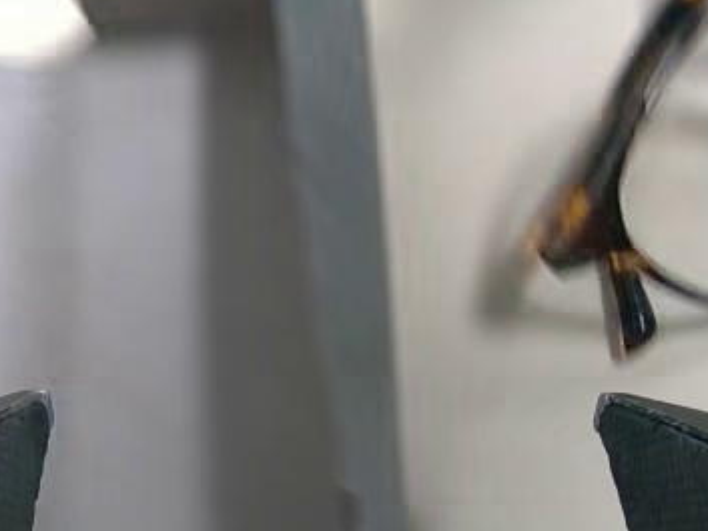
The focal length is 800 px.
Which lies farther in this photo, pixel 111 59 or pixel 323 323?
pixel 111 59

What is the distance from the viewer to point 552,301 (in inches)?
6.12

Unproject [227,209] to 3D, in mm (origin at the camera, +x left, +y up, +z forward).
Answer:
(27, 12, 166)

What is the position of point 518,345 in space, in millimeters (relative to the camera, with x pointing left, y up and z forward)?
(-30, -15, 152)

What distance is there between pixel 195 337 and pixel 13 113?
0.239 feet

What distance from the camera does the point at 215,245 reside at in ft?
0.533

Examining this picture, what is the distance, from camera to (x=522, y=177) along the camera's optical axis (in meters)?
0.167

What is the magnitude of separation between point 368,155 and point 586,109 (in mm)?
55

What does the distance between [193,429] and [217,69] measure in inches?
3.22

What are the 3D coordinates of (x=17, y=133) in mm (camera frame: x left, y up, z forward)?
(77, 31, 176)

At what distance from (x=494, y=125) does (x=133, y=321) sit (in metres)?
0.085

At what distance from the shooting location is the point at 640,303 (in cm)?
15.2

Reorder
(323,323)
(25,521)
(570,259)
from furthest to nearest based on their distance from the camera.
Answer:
1. (570,259)
2. (323,323)
3. (25,521)

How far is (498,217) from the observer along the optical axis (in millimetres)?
163

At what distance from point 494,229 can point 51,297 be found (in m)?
0.091

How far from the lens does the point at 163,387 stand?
150 mm

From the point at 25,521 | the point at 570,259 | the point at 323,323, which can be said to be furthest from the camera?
the point at 570,259

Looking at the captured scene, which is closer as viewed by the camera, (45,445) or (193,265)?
(45,445)

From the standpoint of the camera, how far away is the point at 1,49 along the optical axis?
18.6 centimetres

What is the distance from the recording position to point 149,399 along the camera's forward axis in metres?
0.149

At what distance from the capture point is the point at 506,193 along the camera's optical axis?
0.165 meters

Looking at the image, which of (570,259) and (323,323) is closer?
(323,323)

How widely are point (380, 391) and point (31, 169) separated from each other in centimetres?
10.0
